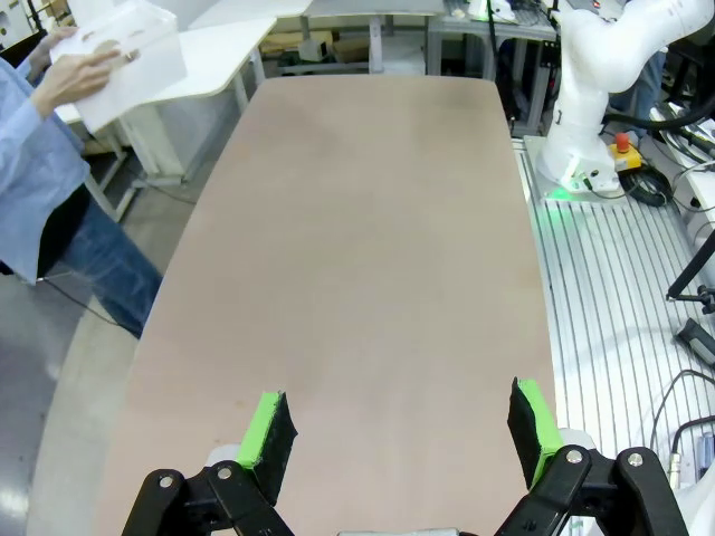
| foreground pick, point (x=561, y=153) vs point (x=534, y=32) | Point (x=561, y=153). |
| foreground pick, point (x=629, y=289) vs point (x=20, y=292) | Point (x=629, y=289). |
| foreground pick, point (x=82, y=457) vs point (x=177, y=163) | Point (x=82, y=457). |
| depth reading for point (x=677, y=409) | 0.5 meters. |
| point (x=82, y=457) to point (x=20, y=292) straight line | 1.2 meters. |
